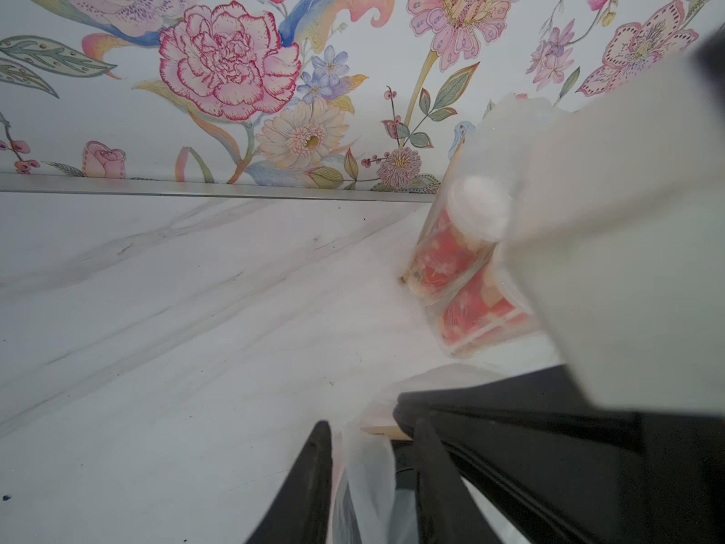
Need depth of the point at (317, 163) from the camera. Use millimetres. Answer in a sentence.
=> That's 513mm.
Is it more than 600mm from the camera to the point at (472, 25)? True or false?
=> false
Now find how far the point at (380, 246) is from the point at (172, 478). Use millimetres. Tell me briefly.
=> Around 367mm.
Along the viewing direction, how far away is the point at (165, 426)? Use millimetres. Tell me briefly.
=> Looks like 310mm.
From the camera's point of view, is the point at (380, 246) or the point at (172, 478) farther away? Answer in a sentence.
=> The point at (380, 246) is further away.
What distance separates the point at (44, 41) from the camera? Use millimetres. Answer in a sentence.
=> The point at (44, 41) sits about 312mm away.
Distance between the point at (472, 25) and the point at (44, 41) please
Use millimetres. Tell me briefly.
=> Roughly 480mm.
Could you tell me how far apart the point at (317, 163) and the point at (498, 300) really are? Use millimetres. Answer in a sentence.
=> They're about 353mm apart.
